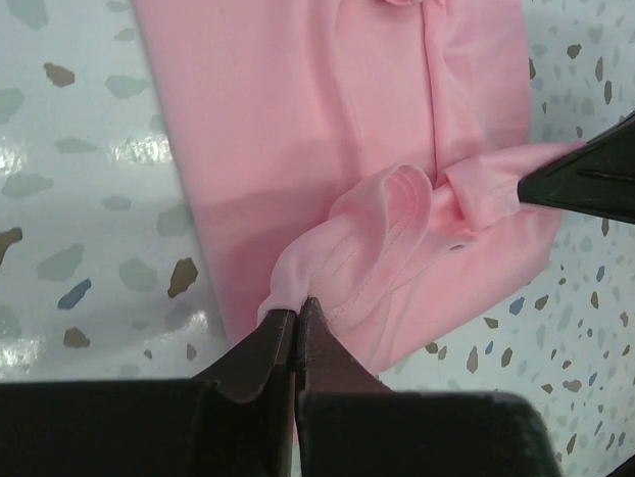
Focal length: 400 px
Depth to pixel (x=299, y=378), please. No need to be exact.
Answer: Around 3 in.
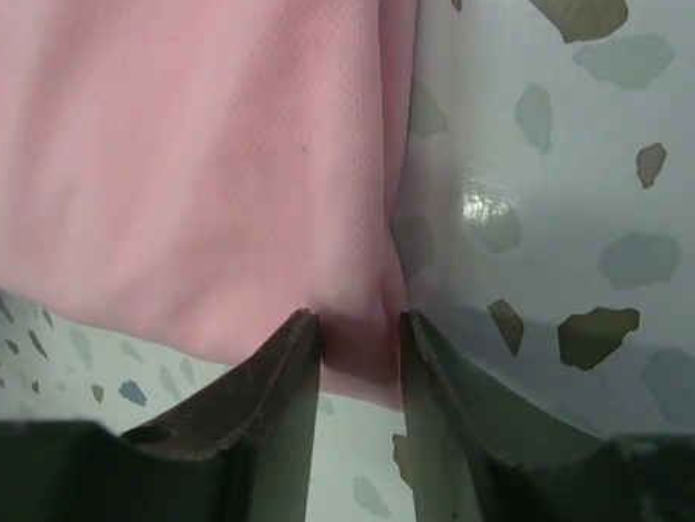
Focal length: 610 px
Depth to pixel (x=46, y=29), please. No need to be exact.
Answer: Around 7 in.
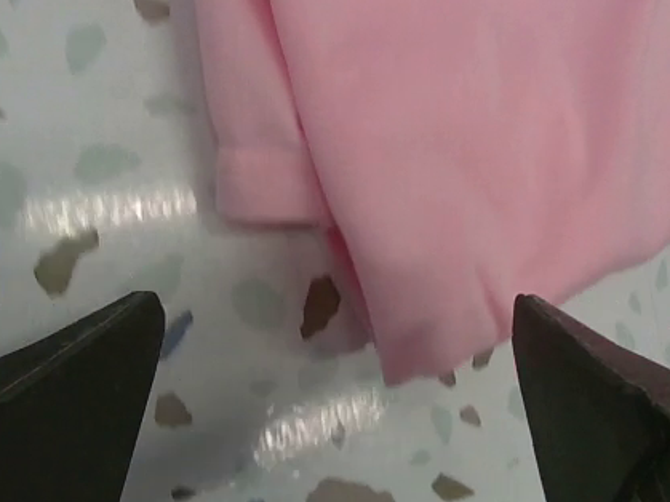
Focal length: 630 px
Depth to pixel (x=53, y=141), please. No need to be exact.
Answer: Around 6 in.
